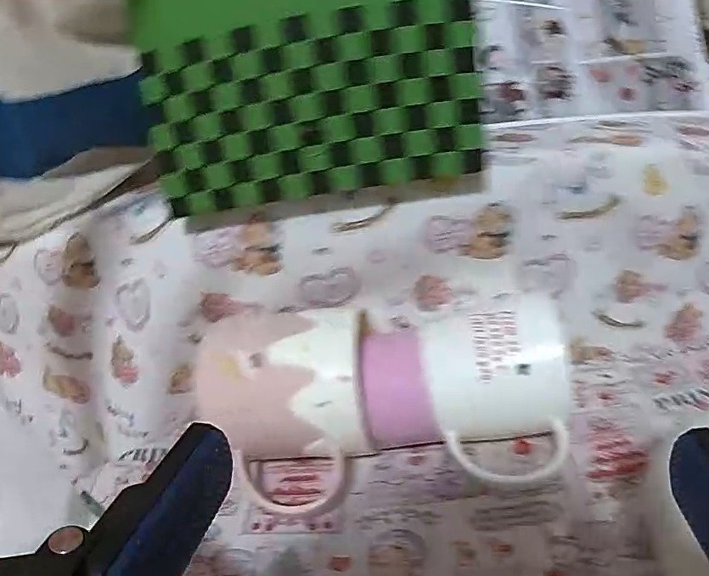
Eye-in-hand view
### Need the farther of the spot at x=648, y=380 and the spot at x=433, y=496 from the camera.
spot at x=648, y=380

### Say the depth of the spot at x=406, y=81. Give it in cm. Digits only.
23.7

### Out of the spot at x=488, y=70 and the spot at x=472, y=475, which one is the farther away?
spot at x=488, y=70

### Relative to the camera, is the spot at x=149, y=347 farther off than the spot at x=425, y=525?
Yes

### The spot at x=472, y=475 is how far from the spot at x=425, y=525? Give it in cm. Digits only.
3.4

